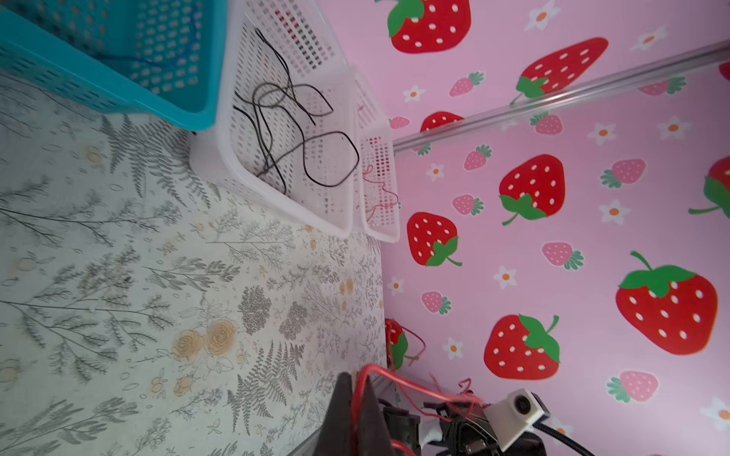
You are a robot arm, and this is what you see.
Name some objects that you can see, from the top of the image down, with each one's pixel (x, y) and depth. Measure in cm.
- teal plastic basket: [163, 58]; 23.5 cm
- white plastic basket: [229, 155]; 22.1 cm
- white plastic basket: [376, 214]; 73.6 cm

